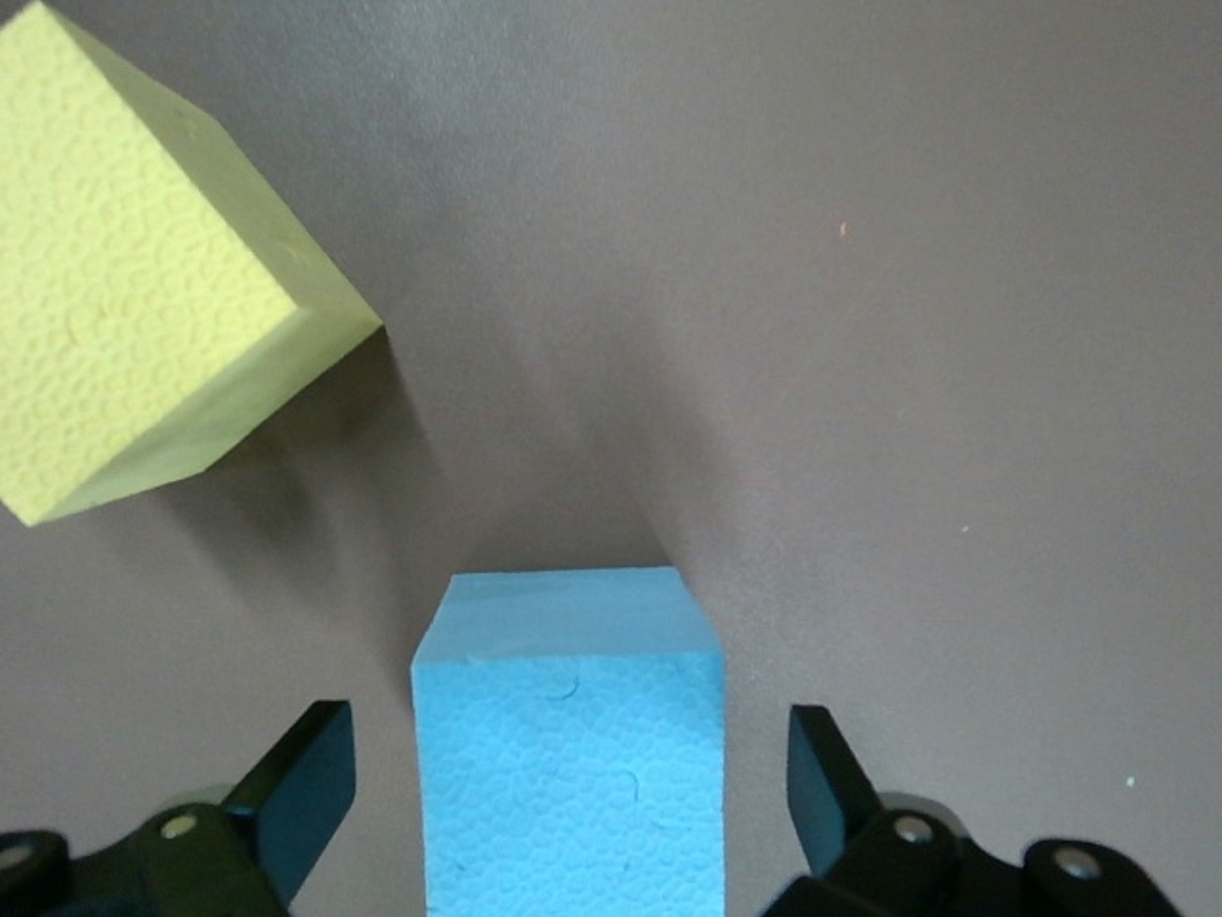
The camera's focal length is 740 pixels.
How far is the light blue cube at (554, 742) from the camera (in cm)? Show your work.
Real span: about 5.8 cm
Endpoints: (417, 742), (724, 742)
Span in the image = 724 - 417 = 307 px
Distance from the camera = focal length * real span / span in the image = 740 * 5.8 / 307 = 14.0 cm
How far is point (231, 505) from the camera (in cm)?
18.9
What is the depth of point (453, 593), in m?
0.181
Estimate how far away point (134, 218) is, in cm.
12.0
